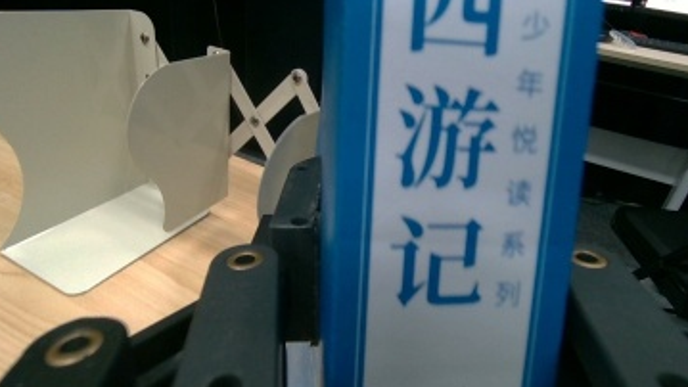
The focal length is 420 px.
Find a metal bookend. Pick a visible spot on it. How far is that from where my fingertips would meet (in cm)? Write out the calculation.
Where the fingertips would meet: at (386, 185), depth ≈ 11.2 cm
Metal bookend: at (108, 115), depth ≈ 36.2 cm
Forward = object depth − fingertip depth = 36.2 − 11.2 = 25.0 cm
Right of the fingertips ≈ -22.4 cm
Down from the fingertips ≈ -4.6 cm
Total distance = √(forward² + right² + down²) = √(25.0² + (-22.4)² + (-4.6)²) = 33.9 cm
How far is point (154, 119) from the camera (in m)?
0.281
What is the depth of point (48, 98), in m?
0.314
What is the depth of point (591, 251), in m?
0.074
